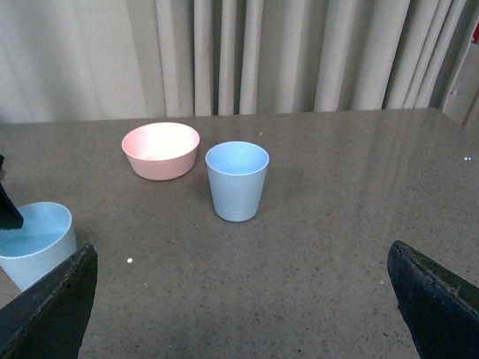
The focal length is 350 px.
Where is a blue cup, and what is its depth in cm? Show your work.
Position in the image: (236, 164)
Edge pixels: (234, 141), (247, 220)
Apparent size = √((247 − 234)² + (220 − 141)²) = 80 px
Physical size ≈ 10.3 cm
Depth = focal length × physical size / apparent size = 350 × 10.3 / 80 = 45.1 cm
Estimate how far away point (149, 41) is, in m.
0.64
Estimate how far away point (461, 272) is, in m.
0.37
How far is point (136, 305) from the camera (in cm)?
34.8
